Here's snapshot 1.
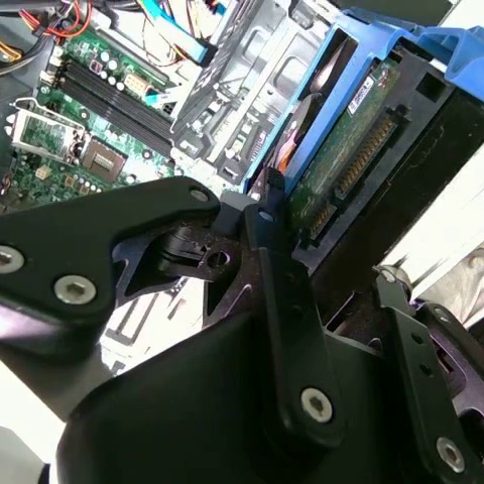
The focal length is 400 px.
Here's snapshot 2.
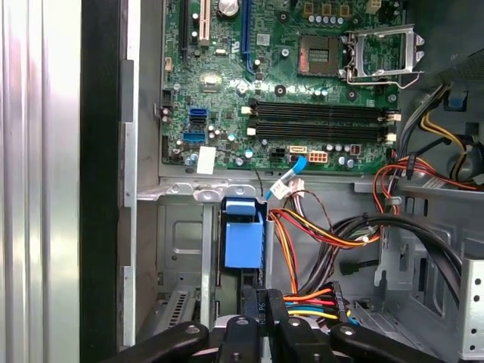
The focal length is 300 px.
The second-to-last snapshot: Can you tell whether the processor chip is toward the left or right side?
left
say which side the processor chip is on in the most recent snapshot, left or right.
right
